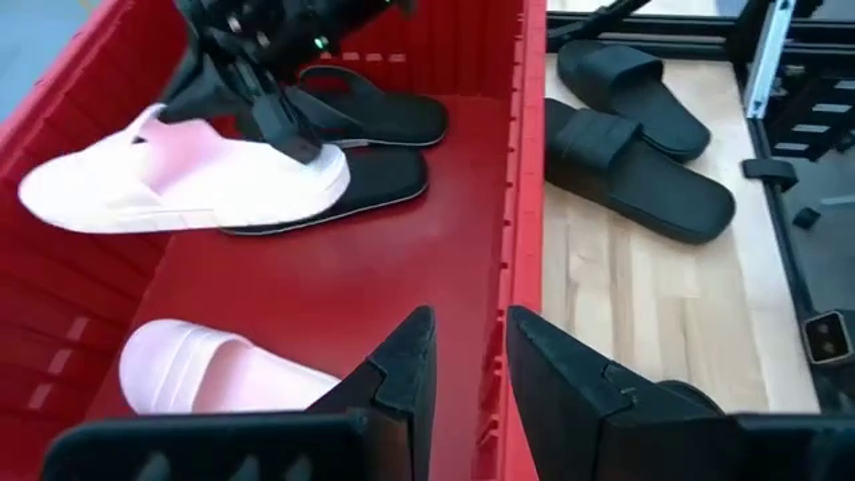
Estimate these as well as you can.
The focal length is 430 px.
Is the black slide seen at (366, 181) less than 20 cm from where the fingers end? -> no
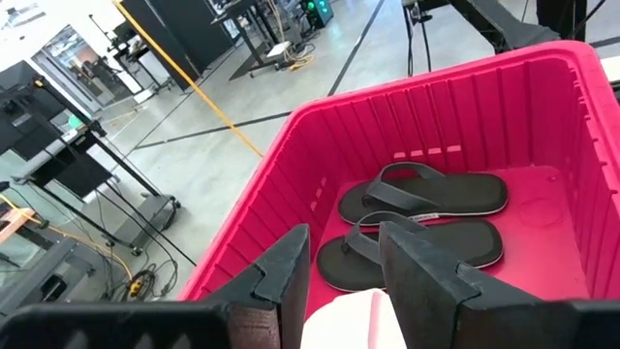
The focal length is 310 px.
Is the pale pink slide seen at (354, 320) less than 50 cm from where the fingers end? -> yes
